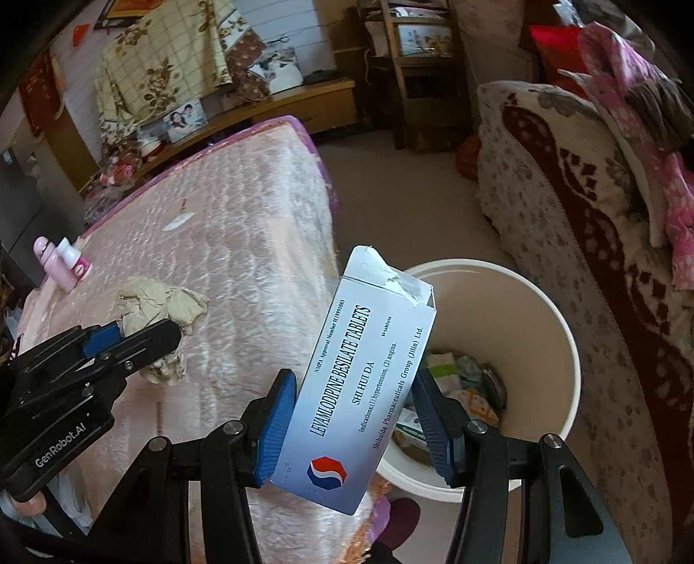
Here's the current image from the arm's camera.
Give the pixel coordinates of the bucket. x=560, y=330
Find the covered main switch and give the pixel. not in frame
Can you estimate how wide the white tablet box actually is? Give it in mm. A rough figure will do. 43
